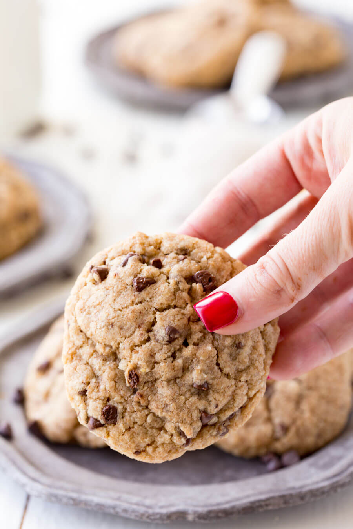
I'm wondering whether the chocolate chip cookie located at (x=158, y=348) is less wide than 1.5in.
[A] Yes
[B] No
B
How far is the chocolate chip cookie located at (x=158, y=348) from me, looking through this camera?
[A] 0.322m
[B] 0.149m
A
